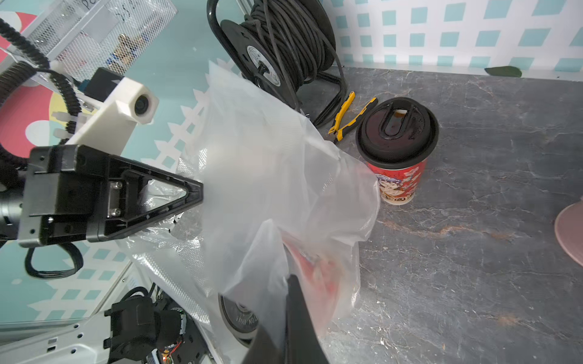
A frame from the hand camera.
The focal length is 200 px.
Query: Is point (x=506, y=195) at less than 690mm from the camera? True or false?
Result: True.
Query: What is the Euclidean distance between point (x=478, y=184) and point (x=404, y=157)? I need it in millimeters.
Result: 205
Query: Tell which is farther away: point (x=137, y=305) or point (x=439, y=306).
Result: point (x=137, y=305)
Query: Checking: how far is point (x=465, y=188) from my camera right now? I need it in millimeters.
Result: 334
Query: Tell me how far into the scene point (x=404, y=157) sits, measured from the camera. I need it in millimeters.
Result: 231
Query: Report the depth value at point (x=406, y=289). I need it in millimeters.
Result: 314
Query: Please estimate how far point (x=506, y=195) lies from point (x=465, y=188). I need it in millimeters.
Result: 48
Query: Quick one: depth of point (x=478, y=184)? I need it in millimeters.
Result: 330
